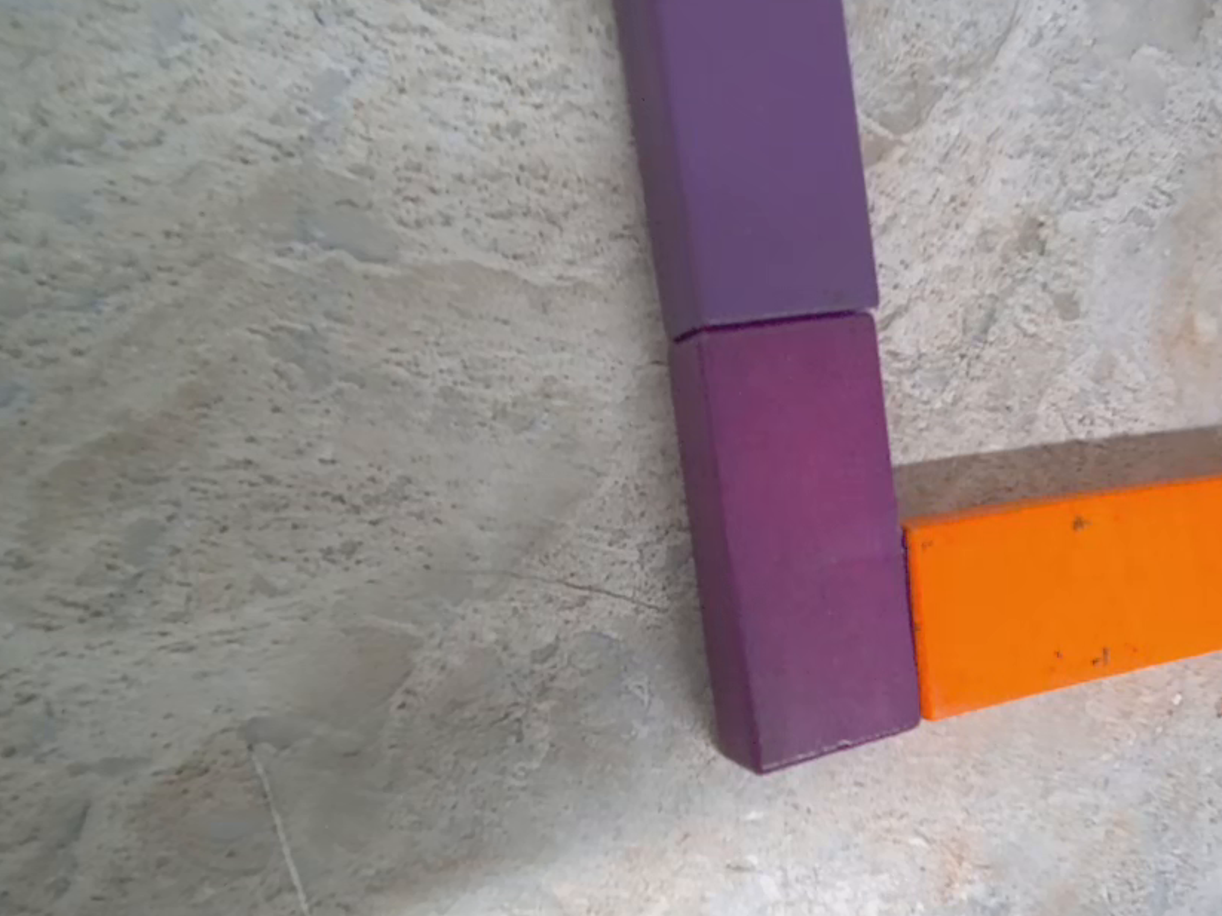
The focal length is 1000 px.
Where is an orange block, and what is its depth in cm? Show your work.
Pixel: (1060, 591)
Endpoints: (1099, 495), (1127, 670)
Span in pixels = sqrt((1127 - 1099)^2 + (670 - 495)^2) = 177 px
Real span ≈ 2.7 cm
Depth = focal length * real span / span in pixels = 1000 * 2.7 / 177 = 15.3 cm
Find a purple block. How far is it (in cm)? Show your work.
Pixel: (774, 392)
Endpoints: (694, 556), (900, 530)
Span in pixels = sqrt((900 - 694)^2 + (556 - 530)^2) = 208 px
Real span ≈ 3.0 cm
Depth = focal length * real span / span in pixels = 1000 * 3.0 / 208 = 14.4 cm
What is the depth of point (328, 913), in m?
0.13
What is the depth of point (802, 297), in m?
0.14
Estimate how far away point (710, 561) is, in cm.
14.1
